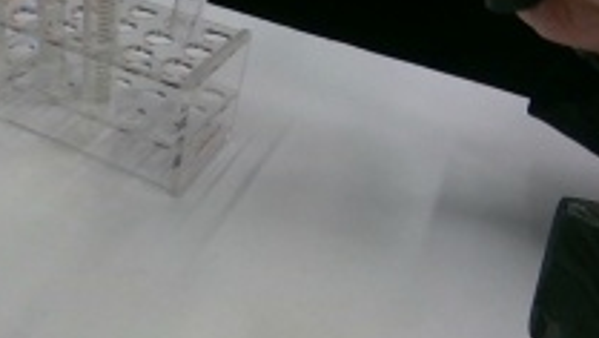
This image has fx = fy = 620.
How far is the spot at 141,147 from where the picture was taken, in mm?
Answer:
I'd estimate 340 millimeters.
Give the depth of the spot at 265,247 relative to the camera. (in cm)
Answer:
Estimated at 33 centimeters.
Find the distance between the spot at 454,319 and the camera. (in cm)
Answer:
32 centimeters or so.
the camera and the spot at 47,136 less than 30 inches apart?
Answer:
Yes
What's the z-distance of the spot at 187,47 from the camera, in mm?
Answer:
About 343 millimeters from the camera.
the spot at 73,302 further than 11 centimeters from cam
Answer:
Yes
